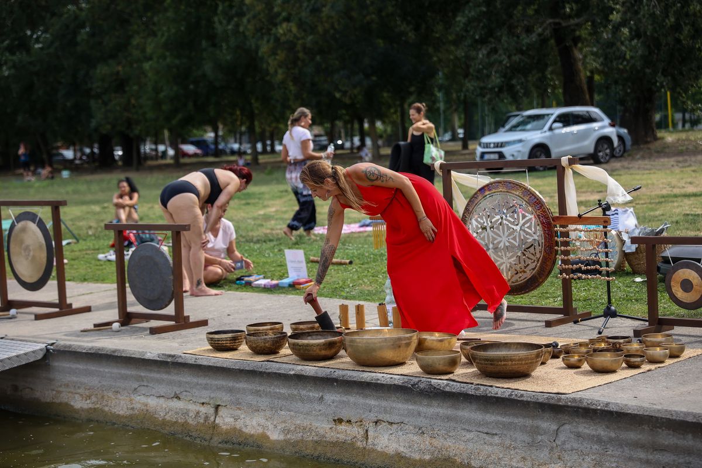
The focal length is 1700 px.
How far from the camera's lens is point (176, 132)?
78730 millimetres

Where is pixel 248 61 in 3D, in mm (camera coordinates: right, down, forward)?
(-4089, -6925, 67947)

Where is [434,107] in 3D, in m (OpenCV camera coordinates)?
(3.56, -5.39, 72.53)

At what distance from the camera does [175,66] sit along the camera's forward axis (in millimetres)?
69393

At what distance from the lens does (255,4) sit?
6241cm

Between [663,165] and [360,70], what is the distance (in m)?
21.6

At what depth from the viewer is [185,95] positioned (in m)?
71.8

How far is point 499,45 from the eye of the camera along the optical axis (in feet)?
160

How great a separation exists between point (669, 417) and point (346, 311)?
17.3 ft

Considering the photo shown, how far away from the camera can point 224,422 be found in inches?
459

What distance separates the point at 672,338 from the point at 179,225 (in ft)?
15.7

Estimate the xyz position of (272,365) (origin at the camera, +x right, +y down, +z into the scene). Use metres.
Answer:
(-0.52, 0.87, 11.23)

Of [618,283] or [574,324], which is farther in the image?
[618,283]

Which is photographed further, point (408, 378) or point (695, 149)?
point (695, 149)

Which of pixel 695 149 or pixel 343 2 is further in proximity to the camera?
pixel 343 2

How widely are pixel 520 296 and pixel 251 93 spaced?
186 feet

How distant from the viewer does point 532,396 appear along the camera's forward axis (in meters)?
9.00

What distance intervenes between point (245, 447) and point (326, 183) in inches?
74.9

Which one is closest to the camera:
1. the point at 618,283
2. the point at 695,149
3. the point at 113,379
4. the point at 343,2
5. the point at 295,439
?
the point at 295,439

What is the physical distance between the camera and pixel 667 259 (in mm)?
15375

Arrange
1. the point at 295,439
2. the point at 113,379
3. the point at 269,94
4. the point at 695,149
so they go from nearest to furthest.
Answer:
1. the point at 295,439
2. the point at 113,379
3. the point at 695,149
4. the point at 269,94

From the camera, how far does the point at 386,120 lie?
7897 cm

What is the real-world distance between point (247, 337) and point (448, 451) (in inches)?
107
